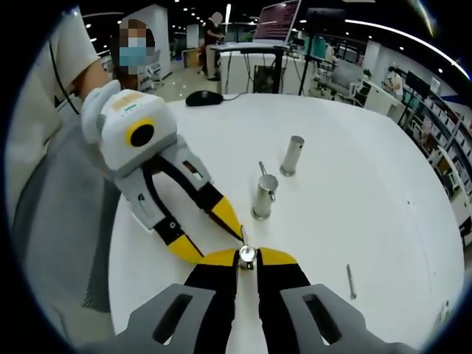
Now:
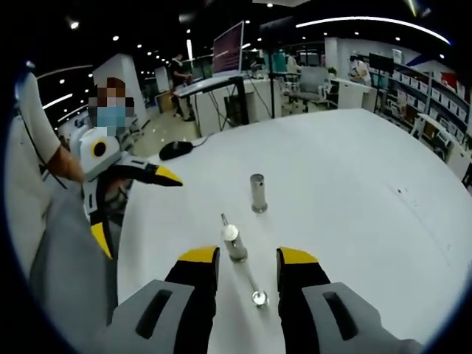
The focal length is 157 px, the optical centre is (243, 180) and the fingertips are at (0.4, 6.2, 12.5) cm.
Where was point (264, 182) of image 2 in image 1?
[303, 145]
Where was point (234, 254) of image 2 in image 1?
[260, 209]
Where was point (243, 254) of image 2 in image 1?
[266, 212]
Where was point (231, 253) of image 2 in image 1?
[257, 207]
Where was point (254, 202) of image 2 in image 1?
[284, 164]
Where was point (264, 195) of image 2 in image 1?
[297, 160]
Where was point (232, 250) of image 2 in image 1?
[261, 203]
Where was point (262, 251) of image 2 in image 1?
[285, 214]
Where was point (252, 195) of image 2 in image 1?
[286, 155]
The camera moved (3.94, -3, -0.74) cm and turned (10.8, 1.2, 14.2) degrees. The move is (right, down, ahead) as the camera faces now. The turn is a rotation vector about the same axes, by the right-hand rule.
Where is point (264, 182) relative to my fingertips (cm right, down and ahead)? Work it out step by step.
Match in image 1: (303, 145)
Lens distortion: too large to triangulate
Depth: about 21.8 cm
Right of the camera = (x - centre x) * depth / focal length = (264 - 243) * 21.8 / 157 = 2.9 cm
Down from the camera = (y - centre y) * depth / focal length = (182 - 180) * 21.8 / 157 = 0.3 cm
From the fingertips = (right, down, depth) - fingertips = (2.9, 0.3, 21.8) - (0.4, 6.2, 12.5) = (2.5, -5.9, 9.3) cm
Between the fingers? no
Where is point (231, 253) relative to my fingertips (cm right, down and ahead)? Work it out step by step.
Match in image 1: (257, 207)
Lens distortion: small
Without the rotation = (257, 207) rotated by (-10.8, -1.2, -14.2) degrees = (265, 234)
Disparity in x = 265 - 231 = 34 px
Pixels from centre = 265 - 243 = 22 px
Depth = (focal length * move right - pixels from centre * move ahead) / disparity = (157 * 3.94 - 22 * (-0.74)) / 34 = (618.58 - (-16.28)) / 34 = 634.86 / 34 = 18.7 cm
Right of the camera: about -1.5 cm
Down from the camera: about 9.4 cm
From the fingertips = (right, down, depth) - fingertips = (-1.5, 9.4, 18.7) - (0.4, 6.2, 12.5) = (-1.9, 3.2, 6.2) cm
Between the fingers? no
